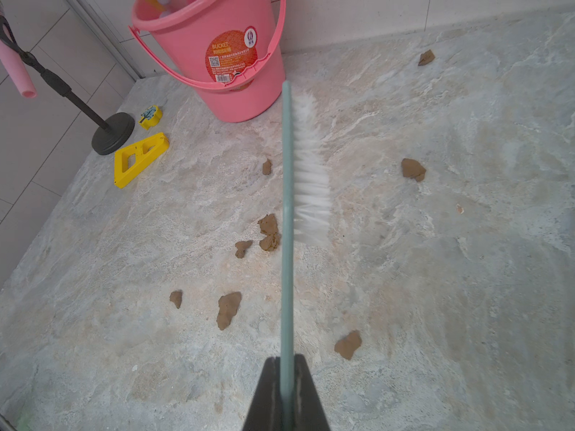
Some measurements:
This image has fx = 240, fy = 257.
1. Based on this photo, what's the distance between the soil located at column 228, row 309 and the pink microphone located at column 12, row 63, in cm? Just the number.
53
2. Any idea how far the bucket located at column 247, row 100 is from the spot at column 150, row 81, in cm? Just the number.
44
3. quick check: the yellow triangle block located at column 120, row 174 or the bench located at column 471, row 261 closer to cam?
bench
4. Work out how far the yellow triangle block located at column 120, row 174 is from the bench located at column 471, row 261. (Unit: cm) Just the number.
60
5. For this image, determine the depth of the pink microphone located at column 12, row 63. (Unit: cm) Just the number.
41
6. Find how much deeper the soil located at column 228, row 309 is than the spot at column 486, row 408 in this image. (Unit: cm) Just the number.
10
